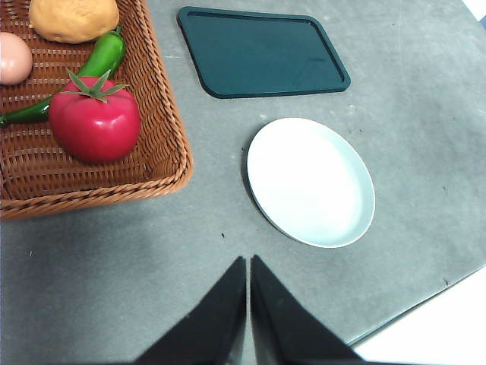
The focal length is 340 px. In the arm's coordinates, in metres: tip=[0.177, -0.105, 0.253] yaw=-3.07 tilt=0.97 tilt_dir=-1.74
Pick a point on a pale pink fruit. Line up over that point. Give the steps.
Pale pink fruit: pixel (14, 58)
Where the gripper would land: (163, 352)
Error right in the image ≈ -0.184 m
Error up in the image ≈ 0.242 m
Image right, in the arm's axes = (cos(yaw), sin(yaw)) = (cos(-3.07), sin(-3.07)) = (-0.997, -0.072)
Image up, in the arm's axes = (-sin(yaw), cos(yaw)) = (0.072, -0.997)
Move = error right * image right + error up * image up = -0.184 * (-0.997, -0.072) + 0.242 * (0.072, -0.997) = (0.201, -0.228) m
New position = tip + move = (0.177, -0.105) + (0.201, -0.228) = (0.378, -0.333) m
Distance to move = sqrt(0.201^2 + (-0.228)^2) = 0.304 m
Lined up already (within 0.02 m)? 0.304 >= 0.02, so no
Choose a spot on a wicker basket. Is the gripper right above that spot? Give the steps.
Wicker basket: pixel (164, 164)
Where the gripper would land: (163, 352)
Error right in the image ≈ -0.028 m
Error up in the image ≈ 0.165 m
Image right, in the arm's axes = (cos(yaw), sin(yaw)) = (cos(-3.07), sin(-3.07)) = (-0.997, -0.072)
Image up, in the arm's axes = (-sin(yaw), cos(yaw)) = (0.072, -0.997)
Move = error right * image right + error up * image up = -0.028 * (-0.997, -0.072) + 0.165 * (0.072, -0.997) = (0.040, -0.162) m
New position = tip + move = (0.177, -0.105) + (0.040, -0.162) = (0.217, -0.267) m
Distance to move = sqrt(0.040^2 + (-0.162)^2) = 0.167 m
Lined up (within 0.02 m)? 0.167 >= 0.02, so no
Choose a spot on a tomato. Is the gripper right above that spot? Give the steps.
Tomato: pixel (96, 122)
Where the gripper would land: (163, 352)
Error right in the image ≈ -0.092 m
Error up in the image ≈ 0.162 m
Image right, in the arm's axes = (cos(yaw), sin(yaw)) = (cos(-3.07), sin(-3.07)) = (-0.997, -0.072)
Image up, in the arm's axes = (-sin(yaw), cos(yaw)) = (0.072, -0.997)
Move = error right * image right + error up * image up = -0.092 * (-0.997, -0.072) + 0.162 * (0.072, -0.997) = (0.103, -0.155) m
New position = tip + move = (0.177, -0.105) + (0.103, -0.155) = (0.280, -0.260) m
Distance to move = sqrt(0.103^2 + (-0.155)^2) = 0.186 m
Lined up (within 0.02 m)? 0.186 >= 0.02, so no
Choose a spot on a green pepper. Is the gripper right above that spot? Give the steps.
Green pepper: pixel (96, 61)
Where the gripper would land: (163, 352)
Error right in the image ≈ -0.116 m
Error up in the image ≈ 0.270 m
Image right, in the arm's axes = (cos(yaw), sin(yaw)) = (cos(-3.07), sin(-3.07)) = (-0.997, -0.072)
Image up, in the arm's axes = (-sin(yaw), cos(yaw)) = (0.072, -0.997)
Move = error right * image right + error up * image up = -0.116 * (-0.997, -0.072) + 0.270 * (0.072, -0.997) = (0.135, -0.261) m
New position = tip + move = (0.177, -0.105) + (0.135, -0.261) = (0.312, -0.366) m
Distance to move = sqrt(0.135^2 + (-0.261)^2) = 0.294 m
Lined up (within 0.02 m)? 0.294 >= 0.02, so no
